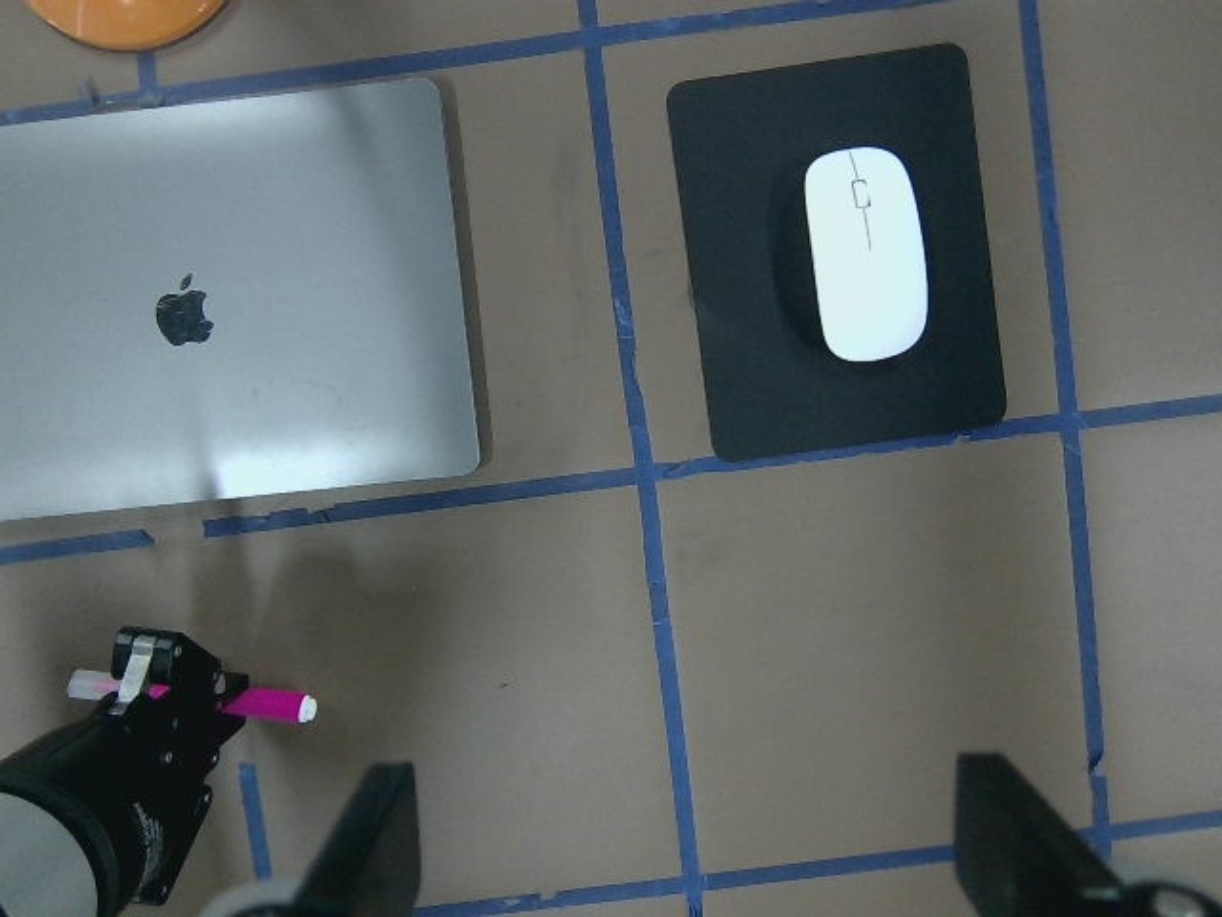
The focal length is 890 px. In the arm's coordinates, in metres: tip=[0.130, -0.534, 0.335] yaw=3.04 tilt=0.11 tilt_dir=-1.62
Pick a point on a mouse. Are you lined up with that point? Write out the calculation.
Mouse: at (863, 220)
Going straight down, the gripper lands at: (642, 558)
Offset right in the picture ≈ 0.118 m
Offset up in the picture ≈ 0.178 m
Picture right, in the arm's axes = (cos(yaw), sin(yaw)) = (cos(3.04), sin(3.04)) = (-0.995, 0.101)
Picture up, in the arm's axes = (-sin(yaw), cos(yaw)) = (-0.101, -0.995)
Move = offset right × picture right + offset up × picture up = 0.118 × (-0.995, 0.101) + 0.178 × (-0.101, -0.995) = (-0.135, -0.165) m
Goal = tip + move = (0.130, -0.534) + (-0.135, -0.165) = (-0.005, -0.699) m
Length of the move = √((-0.135)² + (-0.165)²) = 0.213 m
Lined up (within 0.02 m)? 0.213 ≥ 0.02, so no
